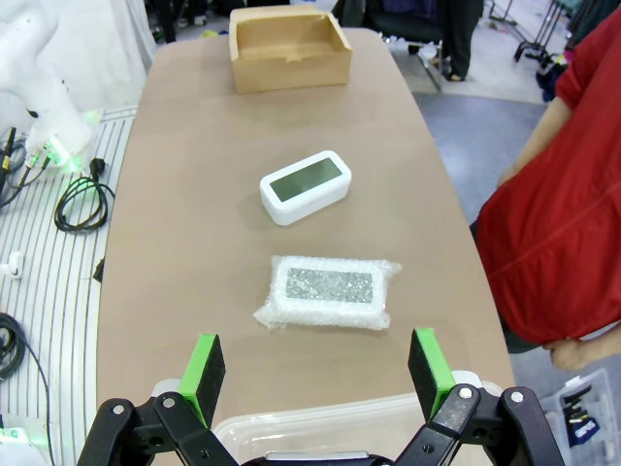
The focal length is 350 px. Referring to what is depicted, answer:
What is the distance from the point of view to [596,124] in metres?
0.389

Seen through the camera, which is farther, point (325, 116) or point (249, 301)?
point (325, 116)

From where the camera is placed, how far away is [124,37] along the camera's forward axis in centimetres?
149.4

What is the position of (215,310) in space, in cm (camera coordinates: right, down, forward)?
(-13.2, 9.6, 47.3)

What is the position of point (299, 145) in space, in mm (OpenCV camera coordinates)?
(-21, -172, 622)

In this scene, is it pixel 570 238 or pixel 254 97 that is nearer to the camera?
pixel 570 238

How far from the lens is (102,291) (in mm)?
476

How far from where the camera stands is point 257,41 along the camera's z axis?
2.487ft

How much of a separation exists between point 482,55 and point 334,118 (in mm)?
2656

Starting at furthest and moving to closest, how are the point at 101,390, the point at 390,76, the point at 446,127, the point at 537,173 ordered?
the point at 446,127
the point at 390,76
the point at 537,173
the point at 101,390

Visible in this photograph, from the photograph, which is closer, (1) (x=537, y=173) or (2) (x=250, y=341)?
(2) (x=250, y=341)

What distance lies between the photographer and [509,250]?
1.989 feet

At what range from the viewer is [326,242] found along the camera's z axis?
1.743 ft

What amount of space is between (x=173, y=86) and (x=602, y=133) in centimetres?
83.1

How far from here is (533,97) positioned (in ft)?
7.466

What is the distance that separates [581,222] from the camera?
0.434 meters

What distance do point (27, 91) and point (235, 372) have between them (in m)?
0.748

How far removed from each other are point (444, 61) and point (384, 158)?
6.893ft

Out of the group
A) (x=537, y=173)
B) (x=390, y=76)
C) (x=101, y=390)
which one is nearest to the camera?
(x=101, y=390)

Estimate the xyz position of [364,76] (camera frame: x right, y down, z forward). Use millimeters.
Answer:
(120, -373, 738)

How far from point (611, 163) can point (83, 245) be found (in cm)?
97.1

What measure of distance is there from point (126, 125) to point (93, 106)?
1270mm

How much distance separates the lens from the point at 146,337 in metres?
0.447
